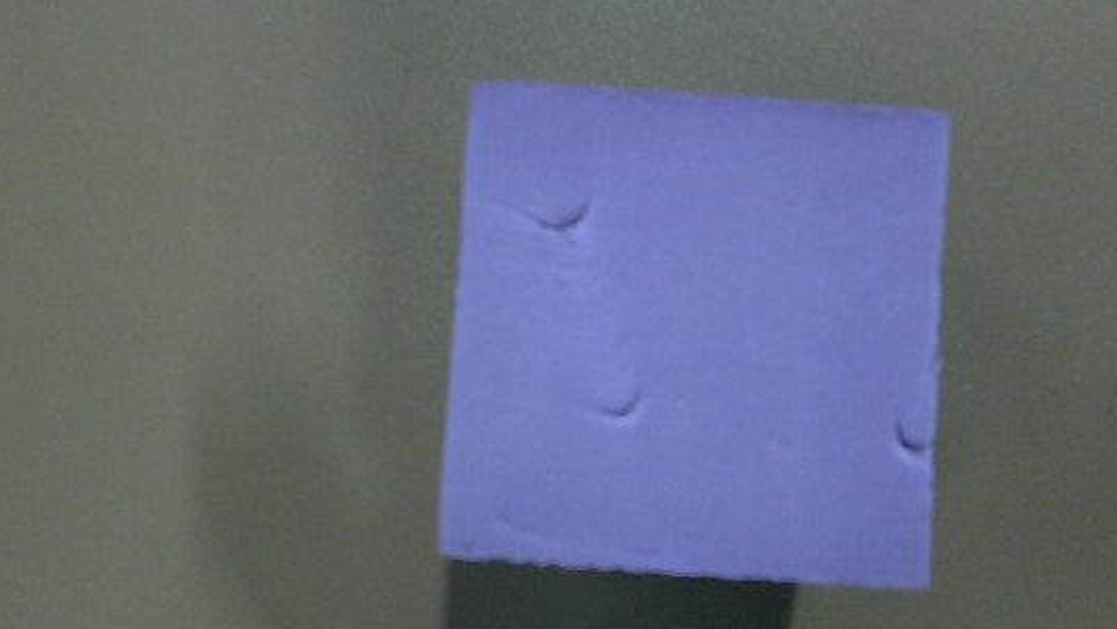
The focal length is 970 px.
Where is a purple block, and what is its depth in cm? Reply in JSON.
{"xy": [696, 363], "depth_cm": 12.1}
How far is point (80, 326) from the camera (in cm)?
18.3
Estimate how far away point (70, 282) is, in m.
0.183
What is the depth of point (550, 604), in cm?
18.0
